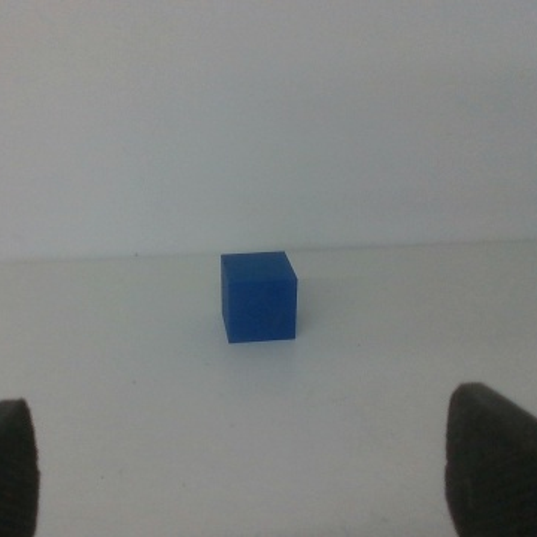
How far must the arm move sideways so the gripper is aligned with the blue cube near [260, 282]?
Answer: Right 2.1 centimetres
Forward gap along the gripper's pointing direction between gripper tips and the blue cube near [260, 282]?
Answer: Roughly 34.3 centimetres
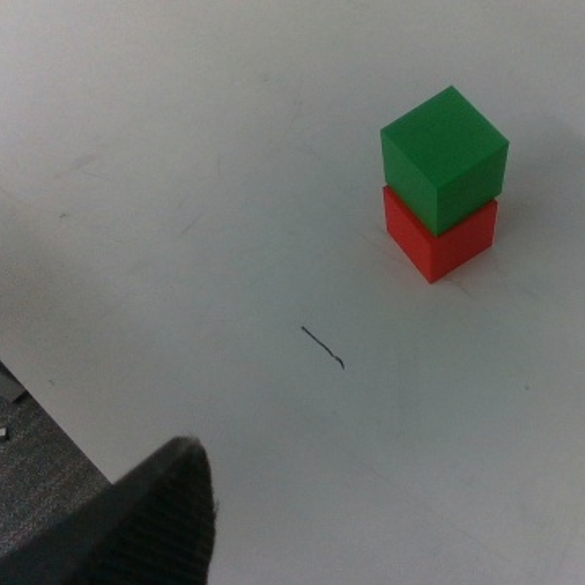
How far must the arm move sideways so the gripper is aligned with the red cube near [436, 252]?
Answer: Right 1.8 centimetres
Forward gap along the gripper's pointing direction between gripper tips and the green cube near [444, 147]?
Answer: Roughly 28.8 centimetres
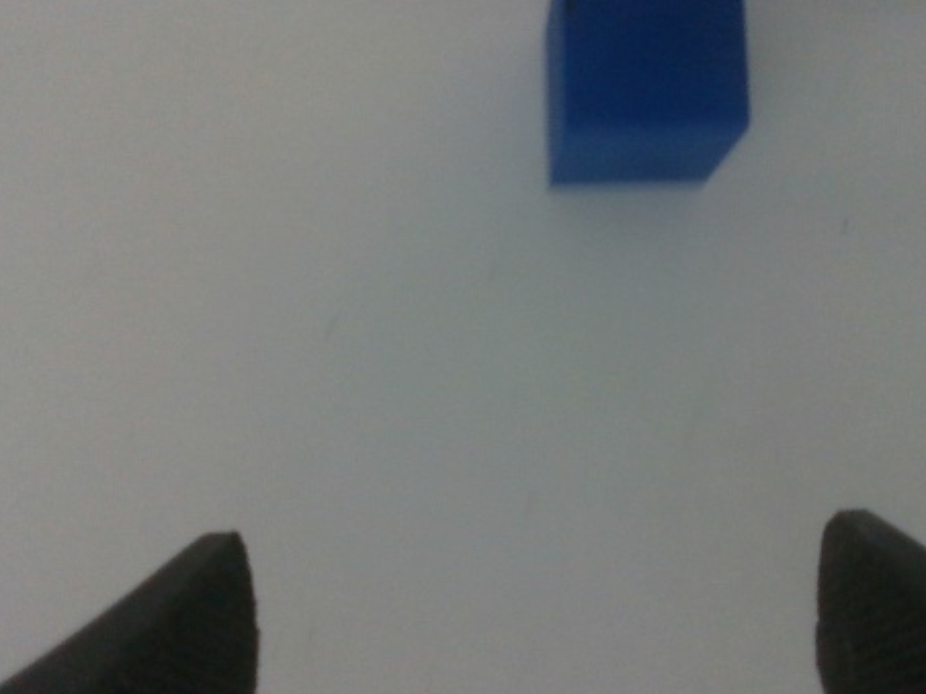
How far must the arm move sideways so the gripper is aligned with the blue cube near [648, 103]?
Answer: Right 3.1 centimetres
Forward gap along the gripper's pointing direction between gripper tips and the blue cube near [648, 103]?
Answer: Roughly 15.1 centimetres
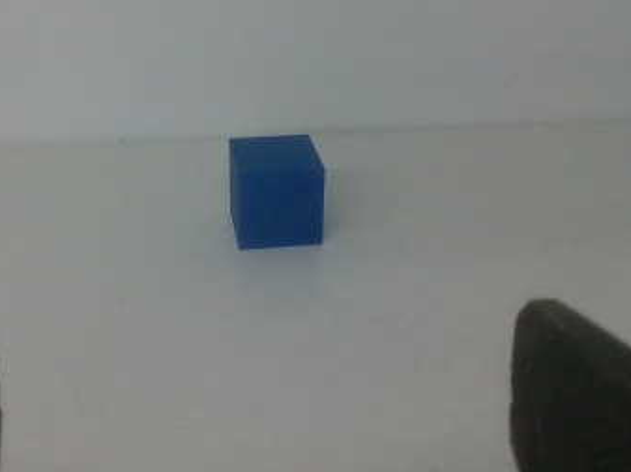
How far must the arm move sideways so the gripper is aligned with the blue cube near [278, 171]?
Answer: Right 2.1 centimetres
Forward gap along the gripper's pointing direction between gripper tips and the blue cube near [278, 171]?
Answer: Roughly 34.5 centimetres
